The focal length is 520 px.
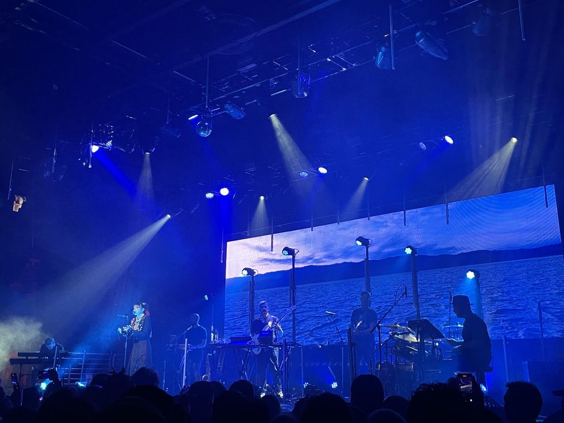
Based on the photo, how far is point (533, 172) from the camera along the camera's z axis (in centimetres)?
1048

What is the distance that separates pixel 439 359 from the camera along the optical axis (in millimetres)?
8070

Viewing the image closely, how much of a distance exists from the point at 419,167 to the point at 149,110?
19.8 feet

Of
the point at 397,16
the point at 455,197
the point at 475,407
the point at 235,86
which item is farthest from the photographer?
the point at 455,197

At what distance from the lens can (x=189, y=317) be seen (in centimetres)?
1317

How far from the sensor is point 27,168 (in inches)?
457

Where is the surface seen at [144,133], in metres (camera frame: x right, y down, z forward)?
(-2.98, -1.69, 11.35)

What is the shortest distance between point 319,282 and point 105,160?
590 cm

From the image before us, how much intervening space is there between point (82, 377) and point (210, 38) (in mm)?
7425

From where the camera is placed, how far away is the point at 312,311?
1255 cm

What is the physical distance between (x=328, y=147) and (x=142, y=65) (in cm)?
449

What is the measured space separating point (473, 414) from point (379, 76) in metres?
8.58

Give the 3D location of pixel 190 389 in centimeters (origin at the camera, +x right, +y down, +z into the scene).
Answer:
(-60, 117, 346)

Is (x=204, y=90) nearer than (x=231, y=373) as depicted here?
Yes

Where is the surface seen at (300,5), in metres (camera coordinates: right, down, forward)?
(0.26, -3.01, 7.66)

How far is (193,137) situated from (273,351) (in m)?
5.17

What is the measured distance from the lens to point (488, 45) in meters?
8.52

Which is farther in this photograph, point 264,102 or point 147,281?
point 147,281

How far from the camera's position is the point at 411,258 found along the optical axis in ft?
37.4

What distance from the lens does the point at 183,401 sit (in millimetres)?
3264

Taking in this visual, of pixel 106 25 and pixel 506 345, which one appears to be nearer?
pixel 106 25

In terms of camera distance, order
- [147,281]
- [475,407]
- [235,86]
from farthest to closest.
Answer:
[147,281] > [235,86] > [475,407]

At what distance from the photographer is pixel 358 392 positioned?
317 centimetres
